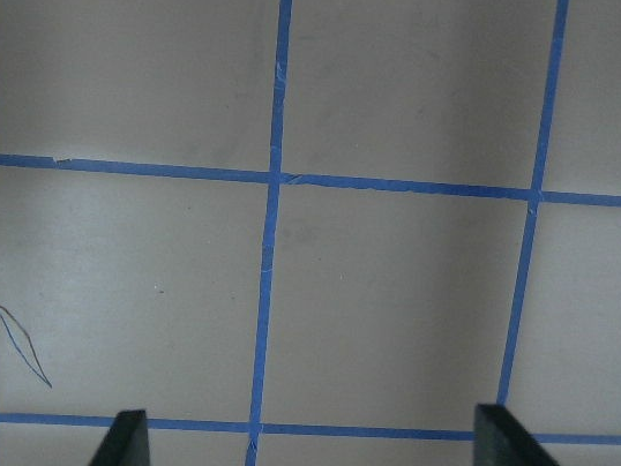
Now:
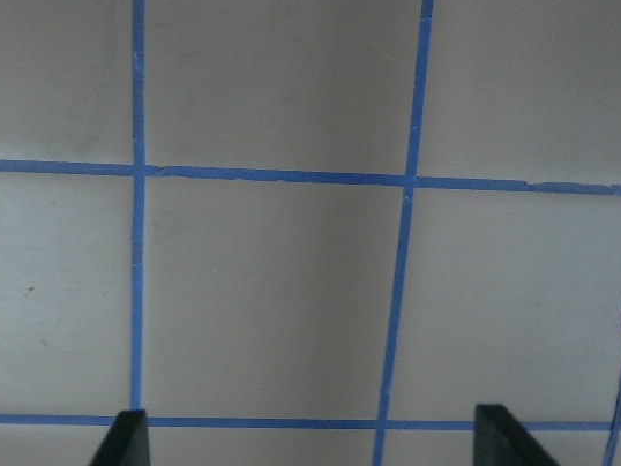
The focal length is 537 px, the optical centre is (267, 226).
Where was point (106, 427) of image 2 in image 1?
[224, 432]
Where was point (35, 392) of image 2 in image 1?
[156, 396]
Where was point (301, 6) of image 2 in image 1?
[440, 22]
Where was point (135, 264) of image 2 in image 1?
[264, 270]
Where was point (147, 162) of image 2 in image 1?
[282, 169]
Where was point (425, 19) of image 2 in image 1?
[557, 37]
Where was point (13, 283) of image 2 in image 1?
[144, 285]
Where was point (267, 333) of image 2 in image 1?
[388, 342]
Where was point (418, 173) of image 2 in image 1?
[543, 188]
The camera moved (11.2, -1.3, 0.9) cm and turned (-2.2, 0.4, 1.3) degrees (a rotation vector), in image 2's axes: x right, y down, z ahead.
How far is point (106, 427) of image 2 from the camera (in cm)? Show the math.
Same point in image 1: (224, 432)
Lens distortion: small
Corrected for the turn = (224, 432) rotated by (2.2, -0.4, -1.3) degrees = (225, 410)
Parallax in x = 225 - 106 = 119 px
Pixels from centre = 225 - 267 = -42 px
Depth = (focal length · move right - pixels from centre · move ahead) / parallax = (537 · 11.2 - (-42) · 0.9) / 119 = (6014.4 - (-37.8)) / 119 = 6052.2 / 119 = 50.9 cm
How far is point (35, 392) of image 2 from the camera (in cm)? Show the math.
Same point in image 1: (156, 396)
Lens distortion: small
Corrected for the turn = (156, 396) rotated by (2.2, -0.4, -1.3) degrees = (157, 376)
Parallax in x = 157 - 35 = 122 px
Pixels from centre = 157 - 267 = -110 px
Depth = (focal length · move right - pixels from centre · move ahead) / parallax = (537 · 11.2 - (-110) · 0.9) / 122 = (6014.4 - (-99)) / 122 = 6113.4 / 122 = 50.1 cm
